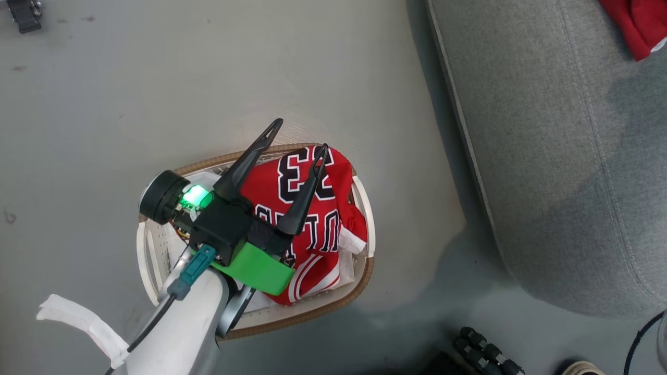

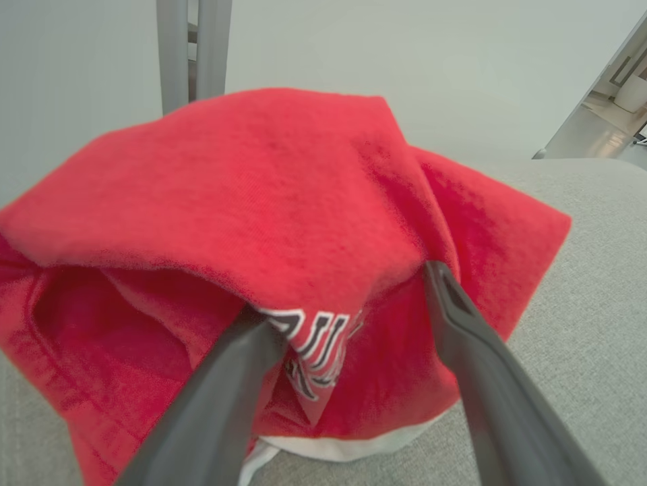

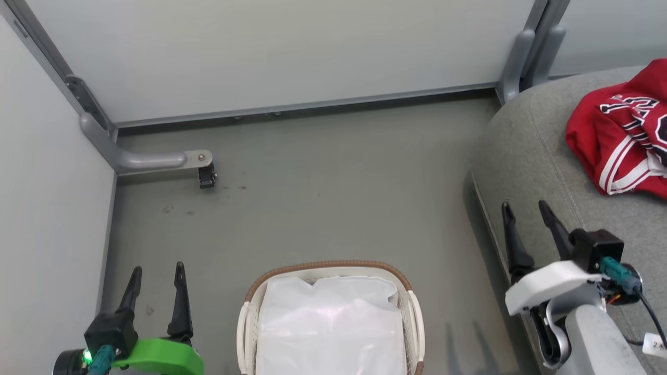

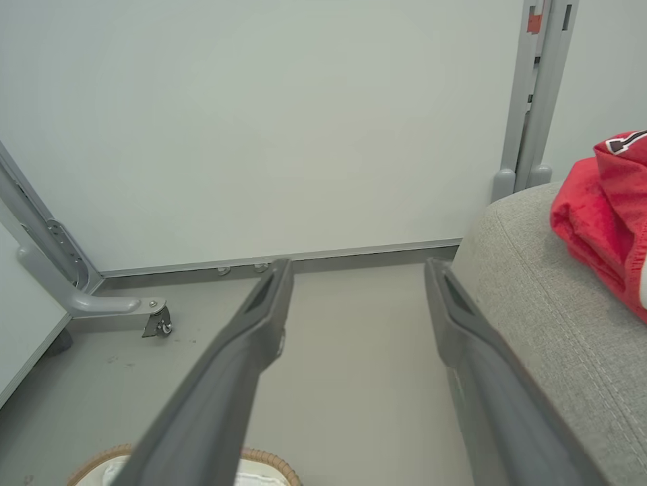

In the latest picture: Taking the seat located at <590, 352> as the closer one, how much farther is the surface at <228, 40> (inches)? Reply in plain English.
That's about 12.1 inches.
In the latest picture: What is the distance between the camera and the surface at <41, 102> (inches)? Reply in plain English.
About 23.5 inches from the camera.
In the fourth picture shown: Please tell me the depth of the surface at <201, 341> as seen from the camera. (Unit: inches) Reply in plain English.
Estimated at 28.2 inches.
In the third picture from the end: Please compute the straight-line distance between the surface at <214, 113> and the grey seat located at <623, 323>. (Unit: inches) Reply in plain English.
About 12.0 inches.
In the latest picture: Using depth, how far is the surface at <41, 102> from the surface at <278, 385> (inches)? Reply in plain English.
Looks like 25.9 inches.
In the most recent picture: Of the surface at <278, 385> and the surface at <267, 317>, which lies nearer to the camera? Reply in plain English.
Should be the surface at <267, 317>.
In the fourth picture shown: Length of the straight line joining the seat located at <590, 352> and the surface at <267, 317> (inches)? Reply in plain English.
It comes to 9.4 inches.
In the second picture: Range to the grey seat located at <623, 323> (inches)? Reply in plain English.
Around 9.0 inches.
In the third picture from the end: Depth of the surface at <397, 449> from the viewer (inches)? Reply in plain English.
It's 5.4 inches away.
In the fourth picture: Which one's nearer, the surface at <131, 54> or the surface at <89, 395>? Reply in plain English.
Looks like the surface at <131, 54>.
